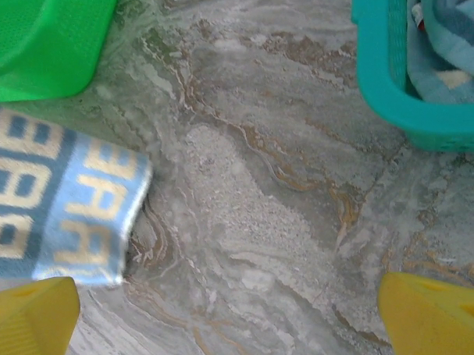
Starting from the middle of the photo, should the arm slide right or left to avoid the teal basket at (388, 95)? left
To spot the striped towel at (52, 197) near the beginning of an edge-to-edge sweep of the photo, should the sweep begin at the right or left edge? left
